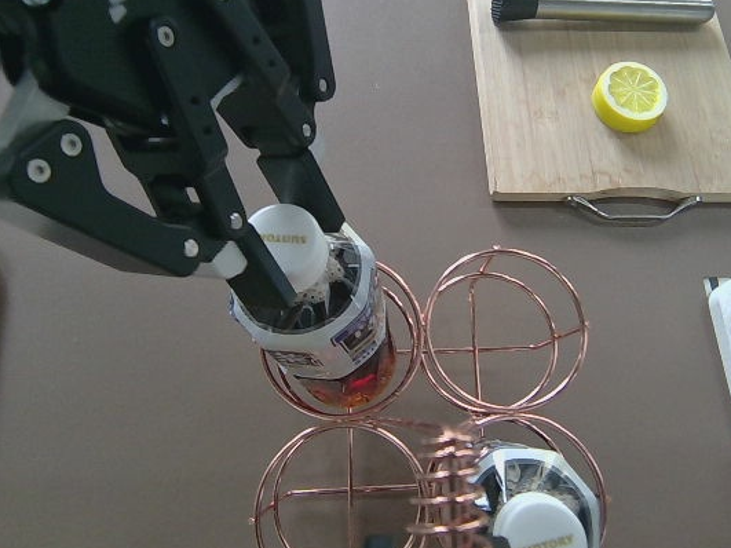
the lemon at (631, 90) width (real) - 59 millimeters
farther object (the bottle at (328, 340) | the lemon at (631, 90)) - the lemon
